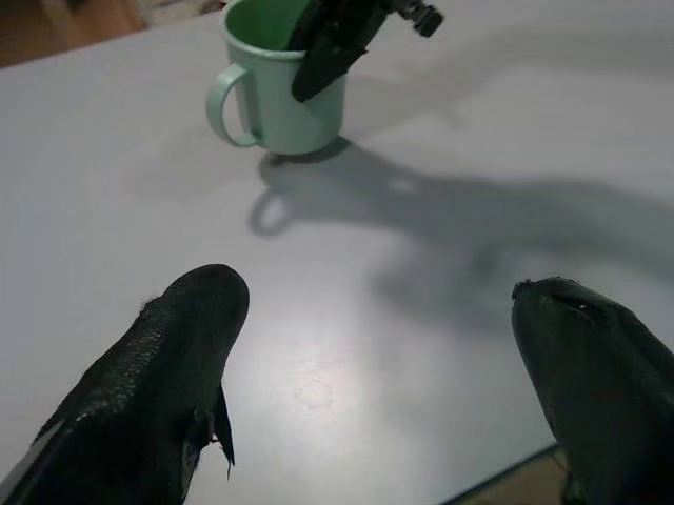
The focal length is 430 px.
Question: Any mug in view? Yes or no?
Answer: Yes

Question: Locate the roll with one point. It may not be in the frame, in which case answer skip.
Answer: skip

